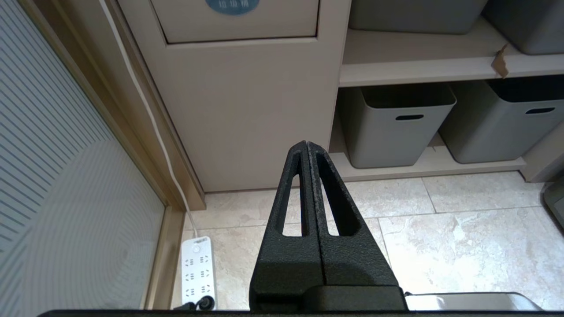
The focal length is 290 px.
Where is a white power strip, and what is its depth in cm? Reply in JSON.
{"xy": [196, 252], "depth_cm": 87.1}
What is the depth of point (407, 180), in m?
1.042
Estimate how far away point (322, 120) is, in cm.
76.0
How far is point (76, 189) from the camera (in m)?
0.491
